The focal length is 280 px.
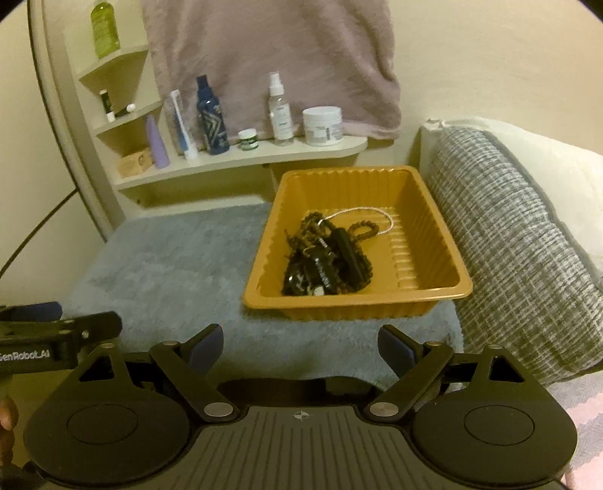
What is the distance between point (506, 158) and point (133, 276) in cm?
56.5

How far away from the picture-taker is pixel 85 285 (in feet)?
1.32

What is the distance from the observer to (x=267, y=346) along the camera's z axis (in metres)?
0.29

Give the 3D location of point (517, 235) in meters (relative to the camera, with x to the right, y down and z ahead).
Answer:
(0.224, -0.026, 0.226)

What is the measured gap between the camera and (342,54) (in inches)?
14.33

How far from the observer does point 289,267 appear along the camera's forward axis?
32.0 cm

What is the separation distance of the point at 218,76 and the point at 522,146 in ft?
1.74

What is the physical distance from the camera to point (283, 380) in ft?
0.84

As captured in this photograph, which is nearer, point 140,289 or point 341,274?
point 341,274

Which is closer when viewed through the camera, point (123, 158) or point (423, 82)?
point (423, 82)

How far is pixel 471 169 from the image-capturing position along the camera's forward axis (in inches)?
11.48

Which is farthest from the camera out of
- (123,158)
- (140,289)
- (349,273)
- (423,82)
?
(123,158)

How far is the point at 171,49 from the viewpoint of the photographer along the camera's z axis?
363 millimetres

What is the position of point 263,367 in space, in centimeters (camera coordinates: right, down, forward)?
(-3.6, 10.8, 26.9)

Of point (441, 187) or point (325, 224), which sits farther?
point (325, 224)

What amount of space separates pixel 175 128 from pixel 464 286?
0.54 meters

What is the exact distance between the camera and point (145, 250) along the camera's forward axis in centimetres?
44.6

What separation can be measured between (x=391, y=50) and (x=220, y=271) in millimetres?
441

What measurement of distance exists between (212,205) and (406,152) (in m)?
0.41

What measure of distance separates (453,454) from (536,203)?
31.4 centimetres

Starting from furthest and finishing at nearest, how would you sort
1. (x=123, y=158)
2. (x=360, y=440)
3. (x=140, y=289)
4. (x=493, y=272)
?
(x=123, y=158), (x=140, y=289), (x=493, y=272), (x=360, y=440)

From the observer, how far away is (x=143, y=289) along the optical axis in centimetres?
37.2

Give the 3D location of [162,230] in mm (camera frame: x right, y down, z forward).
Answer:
(-257, -57, 485)
